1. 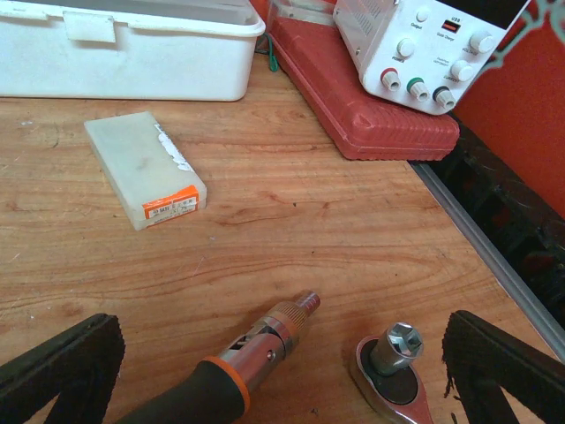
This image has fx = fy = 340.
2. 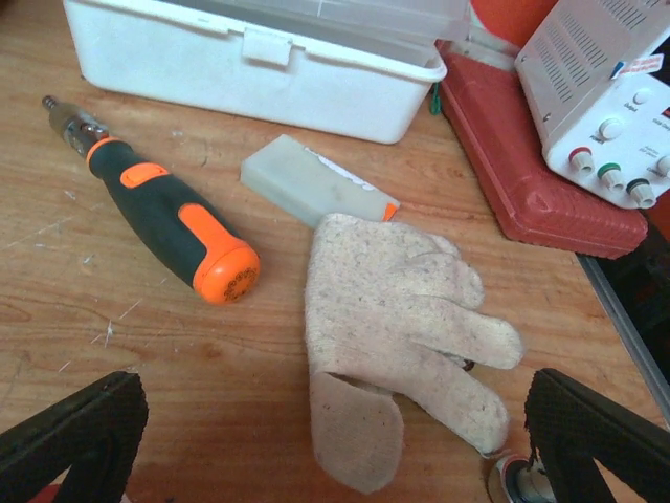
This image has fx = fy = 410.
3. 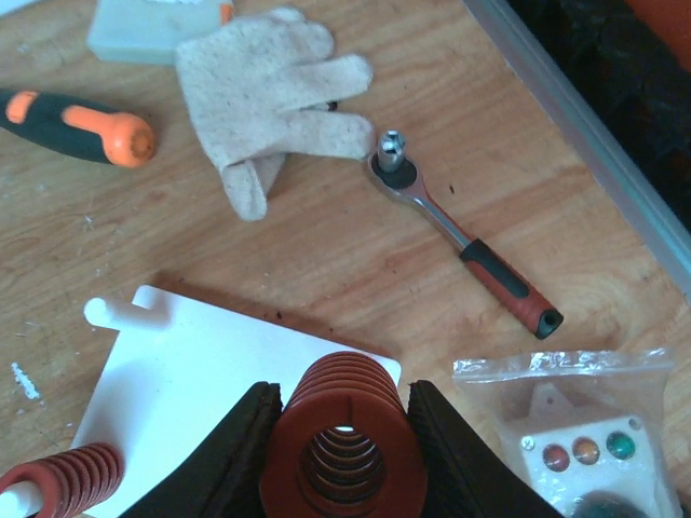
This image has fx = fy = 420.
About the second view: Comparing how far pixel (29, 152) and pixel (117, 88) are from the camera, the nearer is pixel (29, 152).
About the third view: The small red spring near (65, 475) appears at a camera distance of 7.0 inches.
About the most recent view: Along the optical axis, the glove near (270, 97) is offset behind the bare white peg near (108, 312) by 3.5 inches.
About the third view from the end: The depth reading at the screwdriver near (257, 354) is 5.5 inches.
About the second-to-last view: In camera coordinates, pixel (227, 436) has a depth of 6.7 inches.
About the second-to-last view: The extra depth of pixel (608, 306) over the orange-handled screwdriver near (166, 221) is 4.8 inches.
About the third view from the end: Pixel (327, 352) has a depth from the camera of 6.9 inches.
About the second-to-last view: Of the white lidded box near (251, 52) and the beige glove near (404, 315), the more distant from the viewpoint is the white lidded box.
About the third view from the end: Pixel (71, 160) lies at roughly 9.3 inches from the camera.
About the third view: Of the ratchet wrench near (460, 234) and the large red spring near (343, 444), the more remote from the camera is the ratchet wrench.
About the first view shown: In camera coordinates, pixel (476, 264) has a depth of 9.5 inches.
